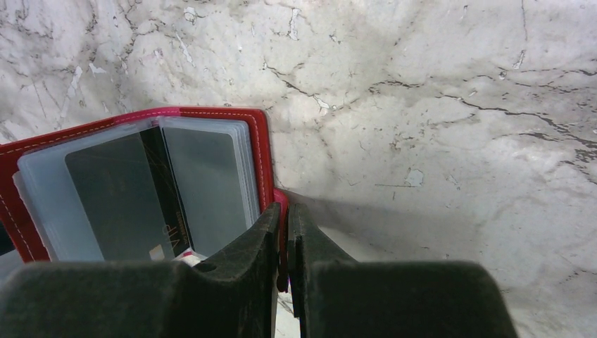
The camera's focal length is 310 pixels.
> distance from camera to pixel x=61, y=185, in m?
Depth: 0.134 meters.
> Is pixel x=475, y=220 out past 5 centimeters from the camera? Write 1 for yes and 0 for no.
1
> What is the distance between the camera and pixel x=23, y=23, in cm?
Roughly 22.3 centimeters from the viewpoint.
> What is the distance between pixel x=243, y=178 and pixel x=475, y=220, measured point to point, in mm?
Roughly 103 millimeters.
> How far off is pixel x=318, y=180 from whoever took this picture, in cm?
14.7 centimeters or so.
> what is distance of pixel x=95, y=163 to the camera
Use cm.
Somewhere near 14.4 centimeters.
